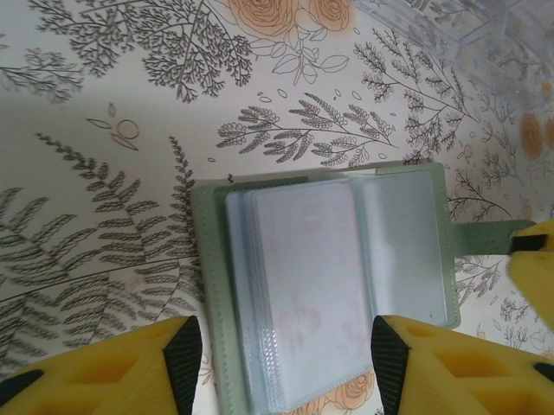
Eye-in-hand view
the credit cards at column 303, row 277 camera distance - 150 mm
Distance (the point at column 304, row 147, the credit cards at column 303, row 277) - 62 mm
depth order the point at column 388, row 30 vs the point at column 480, row 170 - farther - The point at column 480, row 170
the point at column 216, row 239 or the point at column 161, row 367 farther away - The point at column 216, row 239
farther object (the point at column 82, row 227 | the point at column 304, row 147) - The point at column 304, row 147
the point at column 454, row 78 z distance from camera - 231 mm
Euclidean distance the point at column 82, row 227 to the point at column 161, row 367 - 72 mm
point-to-point distance the point at column 454, row 78–the point at column 480, row 170 - 69 mm
